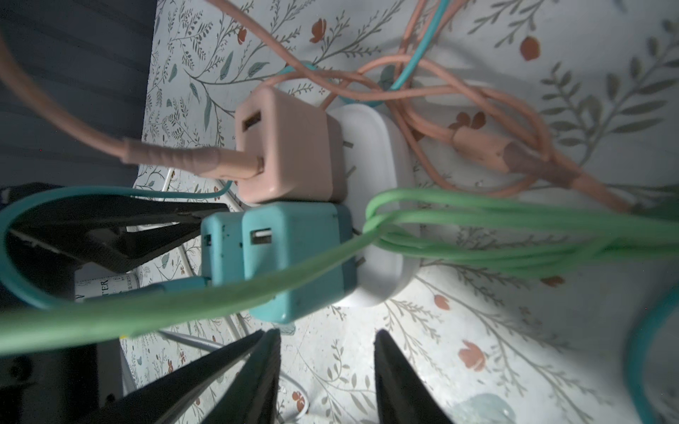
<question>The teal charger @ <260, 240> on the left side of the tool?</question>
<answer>yes</answer>
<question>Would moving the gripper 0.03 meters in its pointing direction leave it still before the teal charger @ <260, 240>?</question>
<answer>no</answer>
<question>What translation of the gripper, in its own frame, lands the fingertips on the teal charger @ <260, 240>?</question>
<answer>left by 0.024 meters, up by 0.037 meters, forward by 0.013 meters</answer>
